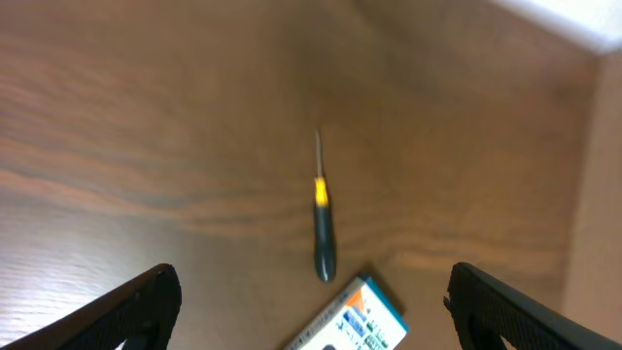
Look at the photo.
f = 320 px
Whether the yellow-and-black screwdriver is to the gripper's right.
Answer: yes
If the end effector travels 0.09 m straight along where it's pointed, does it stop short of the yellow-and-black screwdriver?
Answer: yes
